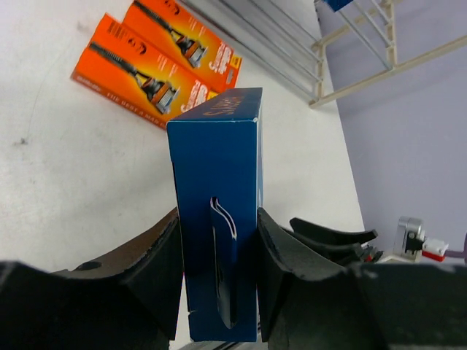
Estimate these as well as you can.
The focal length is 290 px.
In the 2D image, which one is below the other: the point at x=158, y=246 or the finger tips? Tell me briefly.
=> The point at x=158, y=246 appears below the finger tips in the 2D image.
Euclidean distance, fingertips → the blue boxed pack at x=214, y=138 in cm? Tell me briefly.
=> Measured at the fingertips, my distance to the blue boxed pack at x=214, y=138 is 5.5 cm.
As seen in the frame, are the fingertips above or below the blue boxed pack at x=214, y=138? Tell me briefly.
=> The fingertips appear below the blue boxed pack at x=214, y=138 in the frame.
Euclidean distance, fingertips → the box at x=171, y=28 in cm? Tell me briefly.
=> Measured at the fingertips, my distance to the box at x=171, y=28 is 38.0 cm.
